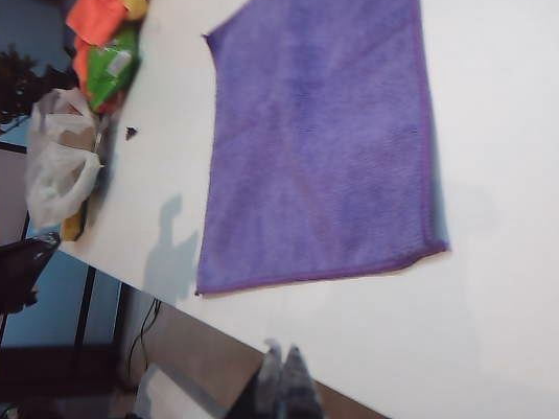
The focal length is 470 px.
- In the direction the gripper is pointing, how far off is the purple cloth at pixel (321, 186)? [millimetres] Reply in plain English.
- The gripper's remaining advance to be level with the purple cloth at pixel (321, 186) is 211 mm.
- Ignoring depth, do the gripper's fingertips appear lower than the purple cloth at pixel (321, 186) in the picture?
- Yes.
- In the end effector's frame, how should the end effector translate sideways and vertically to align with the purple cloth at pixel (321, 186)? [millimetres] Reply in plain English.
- To center the purple cloth at pixel (321, 186) on the tool axis, the gripper moves 2 mm left and 102 mm down.
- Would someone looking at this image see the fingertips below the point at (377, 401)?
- No.
